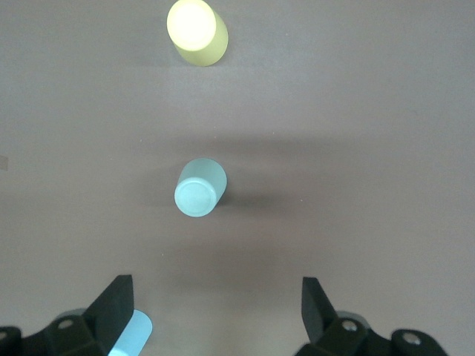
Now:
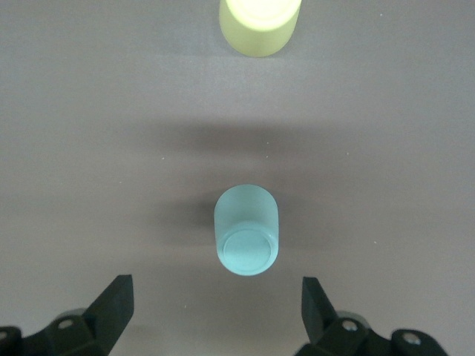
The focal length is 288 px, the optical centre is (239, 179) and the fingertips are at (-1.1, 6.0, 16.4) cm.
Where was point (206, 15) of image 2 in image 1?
[166, 39]
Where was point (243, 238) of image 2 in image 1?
[192, 189]
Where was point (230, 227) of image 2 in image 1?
[183, 182]
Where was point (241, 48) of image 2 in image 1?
[189, 60]
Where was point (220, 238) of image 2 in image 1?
[177, 191]
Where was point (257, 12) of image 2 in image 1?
[188, 40]
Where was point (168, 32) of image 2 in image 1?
[140, 51]
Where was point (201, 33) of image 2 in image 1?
[163, 51]
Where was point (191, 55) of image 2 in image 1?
[156, 66]
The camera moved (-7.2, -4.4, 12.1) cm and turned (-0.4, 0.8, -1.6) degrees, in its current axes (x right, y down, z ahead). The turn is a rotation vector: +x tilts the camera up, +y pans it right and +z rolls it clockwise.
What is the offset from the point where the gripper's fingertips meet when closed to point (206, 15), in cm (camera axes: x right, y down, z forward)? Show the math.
Match in image 1: (166, 39)
Lens distortion: small
With the camera's turn undone = (166, 39) rotated by (0.4, -0.8, 1.6) degrees = (165, 34)
Disparity in x = 165 − 206 = -41 px
Pixels from centre = 165 − 239 = -74 px
Depth = (focal length × move right − pixels from centre × move ahead) ÷ disparity = (288 × (-7.2) − (-74) × 12.1) ÷ (-41) = (-2073.6 − (-895.4)) ÷ (-41) = -1178.2 ÷ (-41) = 28.7 cm
Right of the camera = (x − centre x) × depth ÷ focal length = (206 − 239) × 28.7 ÷ 288 = -3.3 cm
Down from the camera = (y − centre y) × depth ÷ focal length = (15 − 179) × 28.7 ÷ 288 = -16.3 cm
Offset = (right, down, depth) − fingertips = (-3.3, -16.3, 28.7) − (-1.1, 6.0, 16.4) = (-2.2, -22.3, 12.3) cm
Is that point where the fingertips would close? no
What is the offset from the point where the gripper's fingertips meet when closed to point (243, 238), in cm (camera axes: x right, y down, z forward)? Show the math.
Match in image 1: (192, 189)
Lens distortion: small
With the camera's turn undone = (192, 189) rotated by (0.4, -0.8, 1.6) degrees = (188, 186)
Disparity in x = 188 − 243 = -55 px
Pixels from centre = 188 − 239 = -51 px
Depth = (focal length × move right − pixels from centre × move ahead) ÷ disparity = (288 × (-7.2) − (-51) × 12.1) ÷ (-55) = (-2073.6 − (-617.1)) ÷ (-55) = -1456.5 ÷ (-55) = 26.5 cm
Right of the camera = (x − centre x) × depth ÷ focal length = (243 − 239) × 26.5 ÷ 288 = 0.4 cm
Down from the camera = (y − centre y) × depth ÷ focal length = (238 − 179) × 26.5 ÷ 288 = 5.4 cm
Offset = (right, down, depth) − fingertips = (0.4, 5.4, 26.5) − (-1.1, 6.0, 16.4) = (1.5, -0.6, 10.1) cm
Is that point where the fingertips would close? no
